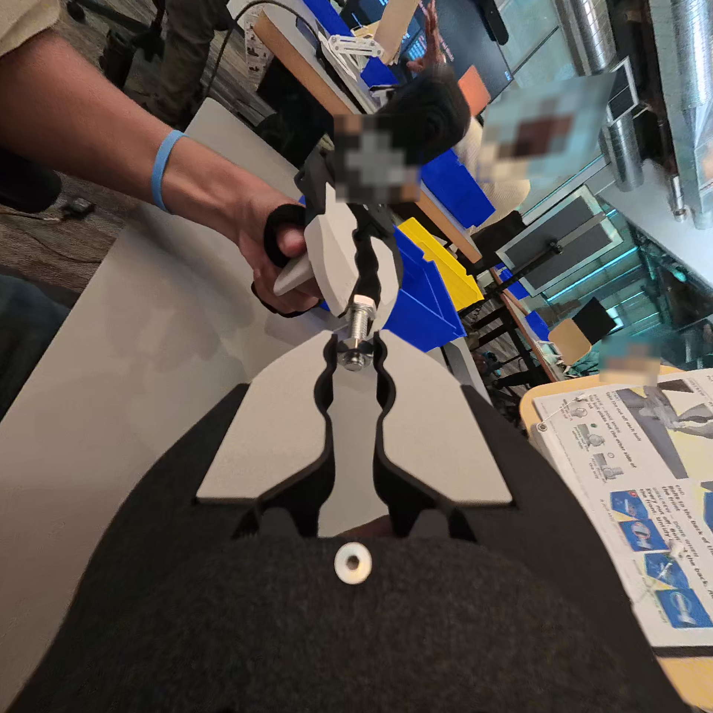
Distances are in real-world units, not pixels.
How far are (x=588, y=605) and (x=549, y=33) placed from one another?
19.878 feet

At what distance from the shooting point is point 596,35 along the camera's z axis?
3339 millimetres

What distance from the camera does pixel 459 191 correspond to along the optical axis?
0.900m

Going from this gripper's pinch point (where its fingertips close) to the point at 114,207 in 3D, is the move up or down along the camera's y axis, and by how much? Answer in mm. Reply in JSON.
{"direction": "up", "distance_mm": 569}

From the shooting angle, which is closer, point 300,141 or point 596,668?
point 596,668

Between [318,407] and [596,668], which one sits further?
[318,407]

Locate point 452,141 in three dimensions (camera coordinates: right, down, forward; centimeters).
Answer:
(6.4, -14.3, 20.0)

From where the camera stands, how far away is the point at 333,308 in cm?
14.8

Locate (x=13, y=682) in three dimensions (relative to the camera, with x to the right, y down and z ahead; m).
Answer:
(-0.147, 0.140, 0.128)

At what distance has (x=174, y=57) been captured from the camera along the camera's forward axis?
1.356 metres

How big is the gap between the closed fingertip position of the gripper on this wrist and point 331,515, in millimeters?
206

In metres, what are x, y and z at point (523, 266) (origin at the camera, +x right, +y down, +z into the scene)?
(0.623, -0.336, 1.119)

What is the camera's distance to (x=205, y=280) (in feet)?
1.034

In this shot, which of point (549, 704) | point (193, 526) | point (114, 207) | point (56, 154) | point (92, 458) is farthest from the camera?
point (114, 207)

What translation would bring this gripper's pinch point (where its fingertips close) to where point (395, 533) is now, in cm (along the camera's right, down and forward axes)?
(3.4, 16.1, 11.2)

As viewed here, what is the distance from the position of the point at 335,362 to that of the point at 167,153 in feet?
0.870

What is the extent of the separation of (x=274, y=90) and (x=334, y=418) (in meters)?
0.793

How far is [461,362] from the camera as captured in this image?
0.745 m

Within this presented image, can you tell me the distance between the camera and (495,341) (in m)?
4.298

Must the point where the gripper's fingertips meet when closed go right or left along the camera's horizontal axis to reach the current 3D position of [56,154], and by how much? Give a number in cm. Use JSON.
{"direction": "left", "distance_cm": 25.4}

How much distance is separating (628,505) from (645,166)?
7.040m

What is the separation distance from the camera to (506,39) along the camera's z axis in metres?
2.834

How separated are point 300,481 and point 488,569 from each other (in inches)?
1.53

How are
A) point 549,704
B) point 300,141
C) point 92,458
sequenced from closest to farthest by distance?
point 549,704, point 92,458, point 300,141

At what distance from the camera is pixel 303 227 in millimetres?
184

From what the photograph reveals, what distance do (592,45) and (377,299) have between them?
5561 millimetres

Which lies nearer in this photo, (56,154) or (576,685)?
(576,685)
